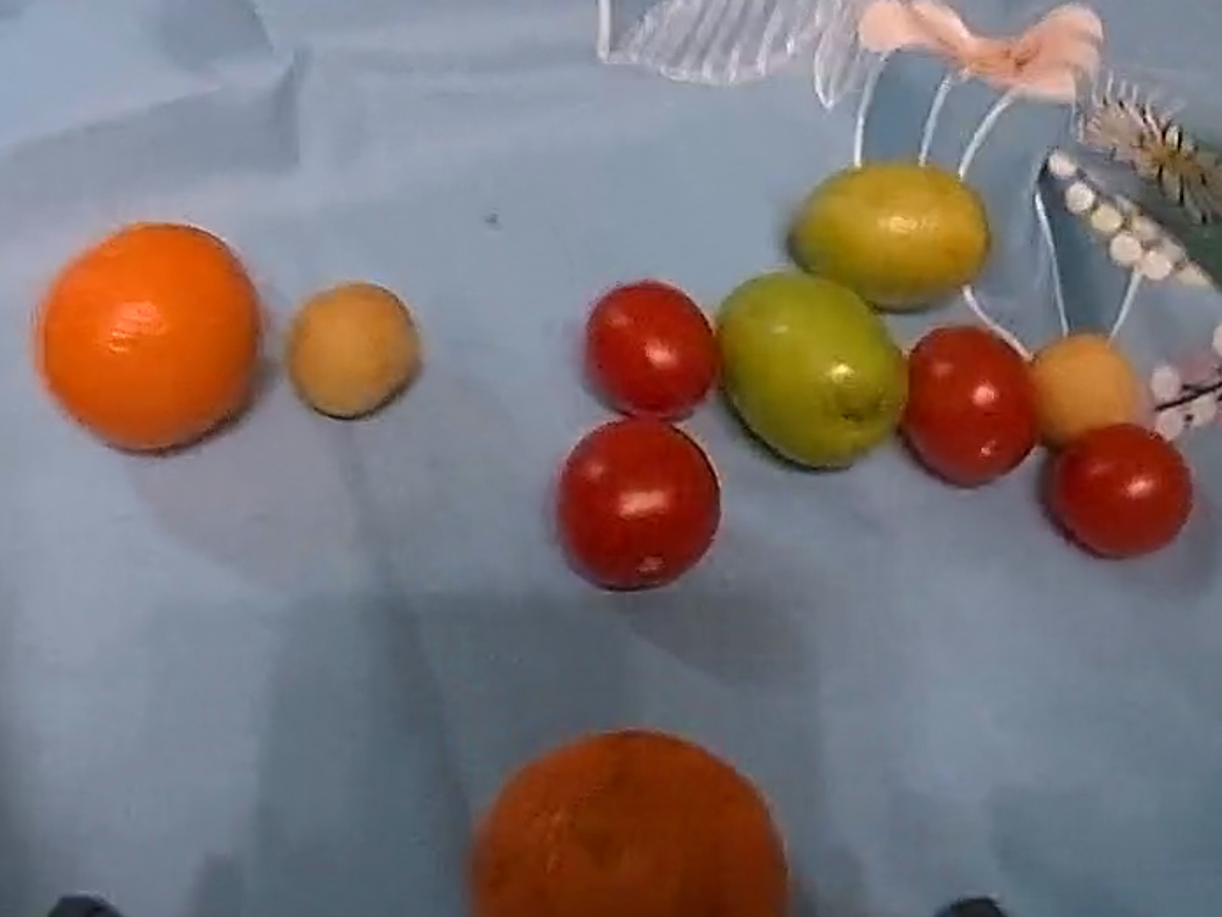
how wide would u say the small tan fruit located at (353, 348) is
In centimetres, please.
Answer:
2.7 cm
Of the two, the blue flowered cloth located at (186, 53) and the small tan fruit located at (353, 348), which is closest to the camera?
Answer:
the small tan fruit
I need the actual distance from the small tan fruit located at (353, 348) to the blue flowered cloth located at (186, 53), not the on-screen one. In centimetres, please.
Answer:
11.0 cm
